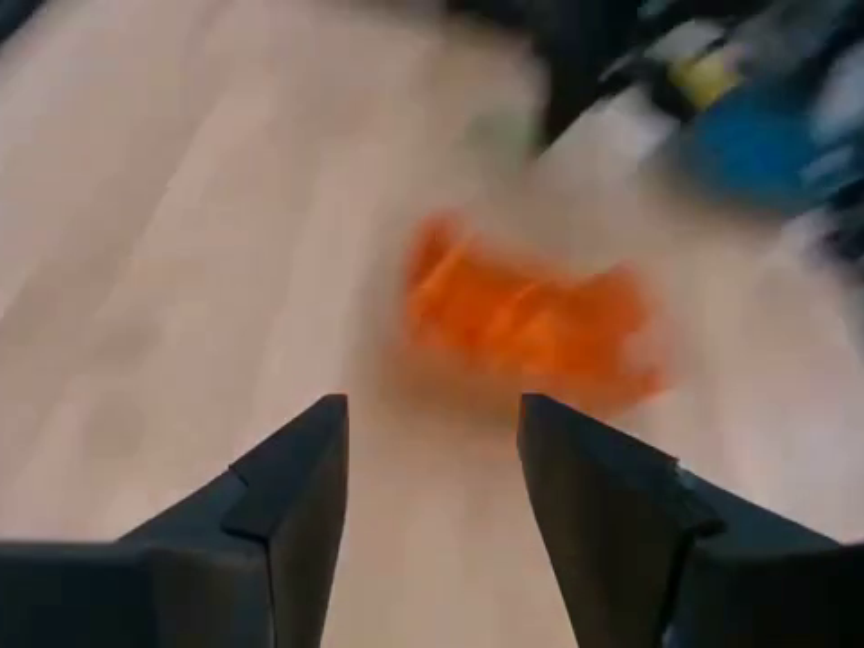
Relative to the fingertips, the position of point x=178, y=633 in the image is lower.
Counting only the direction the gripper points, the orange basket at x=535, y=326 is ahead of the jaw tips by 227 millimeters.
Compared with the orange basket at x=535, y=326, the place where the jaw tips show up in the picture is lower.
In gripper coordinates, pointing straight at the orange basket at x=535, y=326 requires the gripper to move down.
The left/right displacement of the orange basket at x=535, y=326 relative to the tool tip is 79 millimeters right.
